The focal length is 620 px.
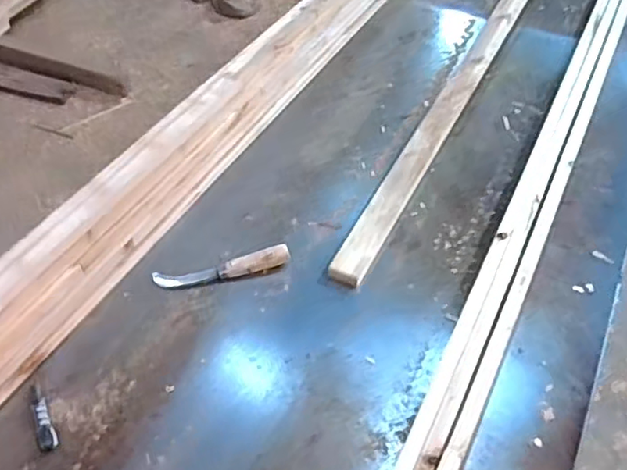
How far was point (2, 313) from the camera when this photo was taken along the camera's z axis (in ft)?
2.183

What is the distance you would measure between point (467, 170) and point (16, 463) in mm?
733

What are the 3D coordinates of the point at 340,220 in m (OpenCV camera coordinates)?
(0.039, -0.021, 0.887)

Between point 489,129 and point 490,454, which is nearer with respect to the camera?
point 490,454

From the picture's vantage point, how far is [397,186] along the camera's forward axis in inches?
36.13

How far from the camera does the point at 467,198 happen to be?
934mm

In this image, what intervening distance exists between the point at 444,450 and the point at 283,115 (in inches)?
26.22

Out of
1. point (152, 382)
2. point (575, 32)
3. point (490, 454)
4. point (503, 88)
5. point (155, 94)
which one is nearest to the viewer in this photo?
point (490, 454)

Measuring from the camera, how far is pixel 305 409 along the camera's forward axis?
70.7cm

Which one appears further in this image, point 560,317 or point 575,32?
point 575,32

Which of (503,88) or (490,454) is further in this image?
(503,88)

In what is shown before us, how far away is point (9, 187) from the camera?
206.6 cm

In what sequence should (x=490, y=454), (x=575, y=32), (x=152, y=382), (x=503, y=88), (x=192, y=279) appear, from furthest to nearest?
1. (x=575, y=32)
2. (x=503, y=88)
3. (x=192, y=279)
4. (x=152, y=382)
5. (x=490, y=454)

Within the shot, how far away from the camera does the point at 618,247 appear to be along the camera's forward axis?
85.8 centimetres

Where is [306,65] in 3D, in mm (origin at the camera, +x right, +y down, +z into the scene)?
(-13, -303, 1106)

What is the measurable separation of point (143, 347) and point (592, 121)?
0.780m

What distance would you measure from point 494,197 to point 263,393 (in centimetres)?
45.6

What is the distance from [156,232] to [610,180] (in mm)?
685

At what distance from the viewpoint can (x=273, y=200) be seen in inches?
36.78

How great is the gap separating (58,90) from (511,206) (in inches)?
79.10

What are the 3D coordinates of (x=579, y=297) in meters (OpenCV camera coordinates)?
(0.343, 0.080, 0.800)

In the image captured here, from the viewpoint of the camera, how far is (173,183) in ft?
2.815

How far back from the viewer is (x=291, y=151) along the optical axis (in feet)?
3.347
